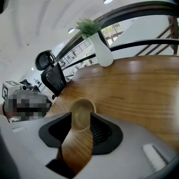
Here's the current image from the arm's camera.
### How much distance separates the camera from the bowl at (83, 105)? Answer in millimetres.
220 mm

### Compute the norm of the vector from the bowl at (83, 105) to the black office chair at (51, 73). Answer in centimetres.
54.6 cm

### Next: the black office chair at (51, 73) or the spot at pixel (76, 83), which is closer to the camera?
The spot at pixel (76, 83)

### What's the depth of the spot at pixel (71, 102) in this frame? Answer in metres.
0.315 m

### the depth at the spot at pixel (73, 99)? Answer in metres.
0.321 m

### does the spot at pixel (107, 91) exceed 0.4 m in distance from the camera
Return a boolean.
False

